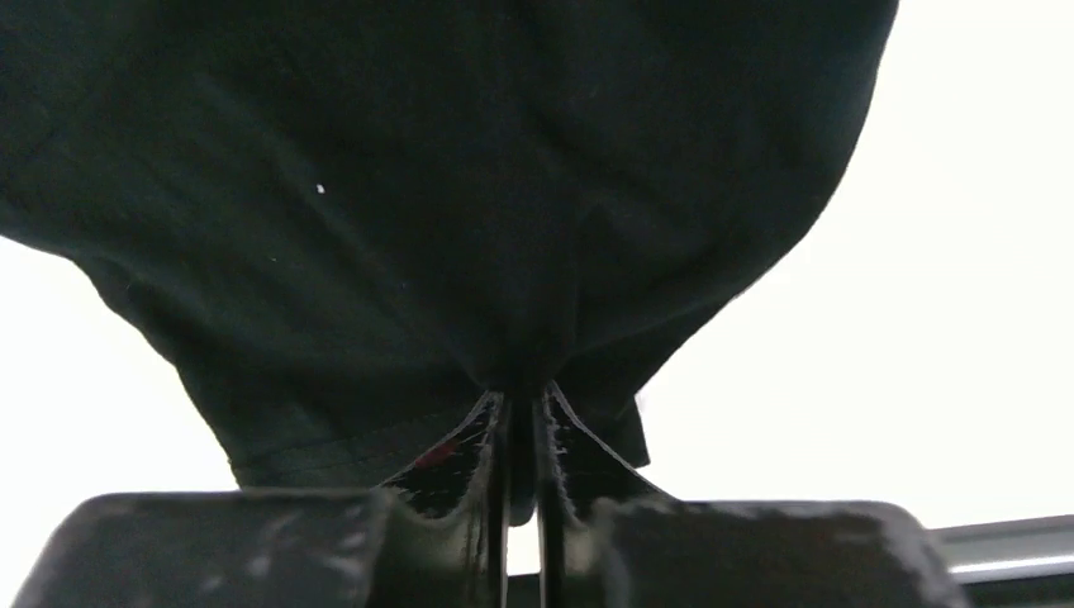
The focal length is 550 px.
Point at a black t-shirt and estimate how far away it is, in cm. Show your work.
Pixel: (404, 205)
Opposite edges: (22, 242), (796, 242)
Size in pixels = 796 − 22 = 774 px
True size ≈ 18.1 cm
Depth = focal length × true size / size in pixels = 550 × 18.1 / 774 = 12.9 cm
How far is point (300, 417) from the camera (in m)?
0.153
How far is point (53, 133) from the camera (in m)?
0.116
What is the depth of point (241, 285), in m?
0.133
